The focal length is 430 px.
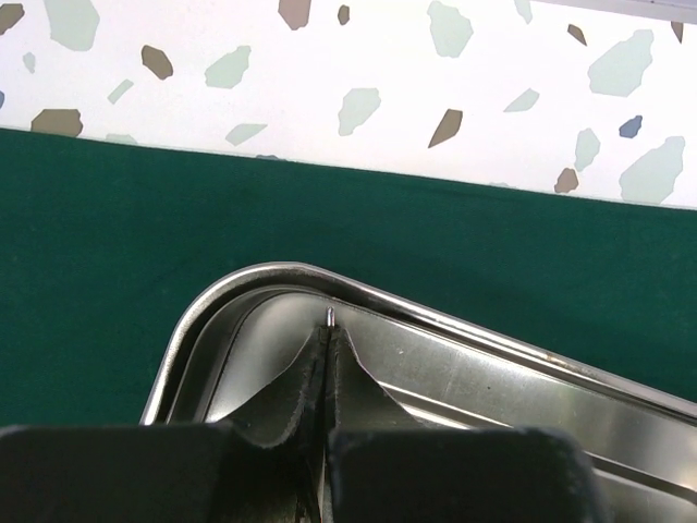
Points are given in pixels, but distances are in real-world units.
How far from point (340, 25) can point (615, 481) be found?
0.20m

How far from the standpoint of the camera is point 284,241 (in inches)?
6.01

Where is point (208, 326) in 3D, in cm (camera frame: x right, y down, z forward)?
(-5.1, 2.1, 14.7)

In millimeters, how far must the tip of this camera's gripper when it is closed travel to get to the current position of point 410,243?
44

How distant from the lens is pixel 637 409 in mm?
159

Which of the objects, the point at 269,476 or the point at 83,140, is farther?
the point at 83,140

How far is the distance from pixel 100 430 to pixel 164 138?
14.0cm

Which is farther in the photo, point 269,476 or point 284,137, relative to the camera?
point 284,137

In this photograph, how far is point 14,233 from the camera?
0.14 meters

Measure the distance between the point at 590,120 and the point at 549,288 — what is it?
0.07 meters

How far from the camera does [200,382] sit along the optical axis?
148 mm

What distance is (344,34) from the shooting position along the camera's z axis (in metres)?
0.16

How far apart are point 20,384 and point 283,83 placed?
140 millimetres

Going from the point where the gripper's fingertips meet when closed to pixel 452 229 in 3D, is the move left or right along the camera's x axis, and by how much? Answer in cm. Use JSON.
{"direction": "right", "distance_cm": 4.4}

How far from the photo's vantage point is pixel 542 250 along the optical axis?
0.16 metres

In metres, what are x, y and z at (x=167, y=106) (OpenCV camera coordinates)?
(-0.068, -0.057, 0.152)

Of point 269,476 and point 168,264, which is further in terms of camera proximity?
point 168,264

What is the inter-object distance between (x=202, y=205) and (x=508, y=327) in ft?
0.40

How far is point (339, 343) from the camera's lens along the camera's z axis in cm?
12.6

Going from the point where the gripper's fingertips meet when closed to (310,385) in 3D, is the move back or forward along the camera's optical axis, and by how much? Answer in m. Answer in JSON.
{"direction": "back", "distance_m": 0.054}

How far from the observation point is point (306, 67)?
156mm

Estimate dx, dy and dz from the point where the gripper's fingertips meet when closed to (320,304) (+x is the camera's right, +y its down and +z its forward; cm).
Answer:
(-0.4, -1.1, 0.1)

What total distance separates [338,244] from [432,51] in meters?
0.08

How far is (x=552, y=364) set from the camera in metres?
0.15

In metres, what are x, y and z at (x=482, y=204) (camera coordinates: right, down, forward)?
(0.048, -0.023, 0.159)
